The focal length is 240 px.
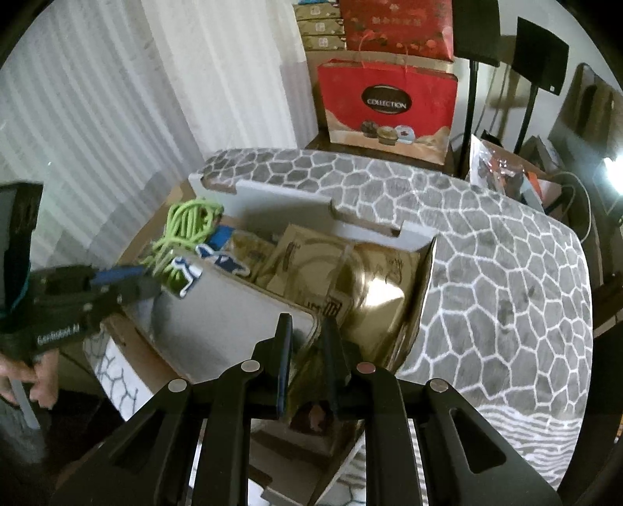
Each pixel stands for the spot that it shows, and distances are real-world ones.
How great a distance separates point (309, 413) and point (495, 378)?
6.01 inches

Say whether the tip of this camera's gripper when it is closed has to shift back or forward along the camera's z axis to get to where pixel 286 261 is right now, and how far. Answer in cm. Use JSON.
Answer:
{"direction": "forward", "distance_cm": 3.1}

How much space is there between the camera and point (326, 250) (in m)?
0.147

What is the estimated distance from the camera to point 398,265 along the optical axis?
133 mm

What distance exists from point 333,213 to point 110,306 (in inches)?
7.05

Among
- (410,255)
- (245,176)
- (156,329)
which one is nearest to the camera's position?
(410,255)

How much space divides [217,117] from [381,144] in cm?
41.7

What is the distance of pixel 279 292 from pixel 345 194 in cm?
15.2

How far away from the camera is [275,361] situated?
82 millimetres

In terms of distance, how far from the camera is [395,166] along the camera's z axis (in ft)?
0.873

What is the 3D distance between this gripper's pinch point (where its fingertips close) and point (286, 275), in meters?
0.040

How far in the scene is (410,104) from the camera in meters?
0.426

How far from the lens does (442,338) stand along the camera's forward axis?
0.158 metres

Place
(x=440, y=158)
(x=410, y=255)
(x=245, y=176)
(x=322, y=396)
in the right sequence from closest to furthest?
(x=322, y=396) < (x=410, y=255) < (x=245, y=176) < (x=440, y=158)

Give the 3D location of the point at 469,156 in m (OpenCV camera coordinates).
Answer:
(0.409, -0.256, 0.458)

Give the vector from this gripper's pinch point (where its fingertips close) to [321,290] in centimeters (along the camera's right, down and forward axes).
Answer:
(0.8, -1.8, 0.8)

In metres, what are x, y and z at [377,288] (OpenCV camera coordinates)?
(0.039, 0.017, 0.127)

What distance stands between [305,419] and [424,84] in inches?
23.04

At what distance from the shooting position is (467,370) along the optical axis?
139 millimetres

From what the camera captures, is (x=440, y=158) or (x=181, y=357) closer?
(x=181, y=357)

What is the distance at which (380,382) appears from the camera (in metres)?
0.067

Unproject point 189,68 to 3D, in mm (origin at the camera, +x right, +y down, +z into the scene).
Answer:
(-187, -306, 261)

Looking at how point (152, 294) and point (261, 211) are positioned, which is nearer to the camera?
point (152, 294)

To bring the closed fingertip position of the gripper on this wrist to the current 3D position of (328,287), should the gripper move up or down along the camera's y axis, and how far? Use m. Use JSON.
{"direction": "up", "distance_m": 0.020}

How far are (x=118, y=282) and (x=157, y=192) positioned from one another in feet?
1.310

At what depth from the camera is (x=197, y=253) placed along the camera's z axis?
19.5 centimetres

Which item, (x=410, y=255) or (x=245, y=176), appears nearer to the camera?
(x=410, y=255)
